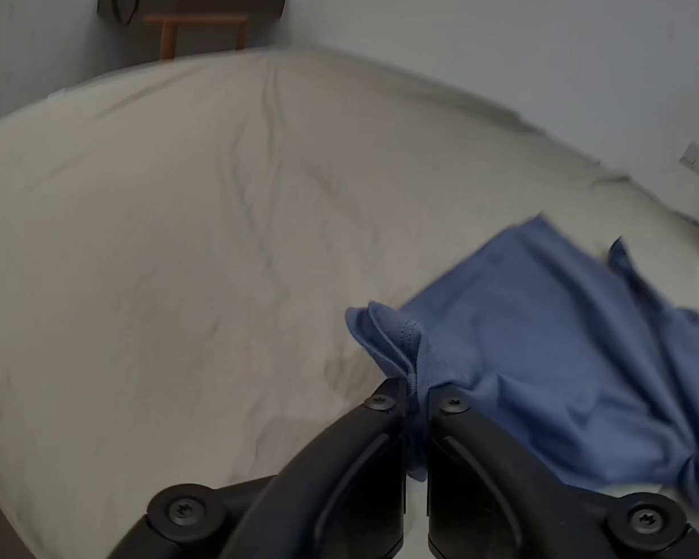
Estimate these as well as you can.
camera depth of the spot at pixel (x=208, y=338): 22.7 cm
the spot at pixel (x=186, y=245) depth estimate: 28.3 cm
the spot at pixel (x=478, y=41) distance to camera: 92.6 cm
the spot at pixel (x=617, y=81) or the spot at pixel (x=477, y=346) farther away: The spot at pixel (x=617, y=81)
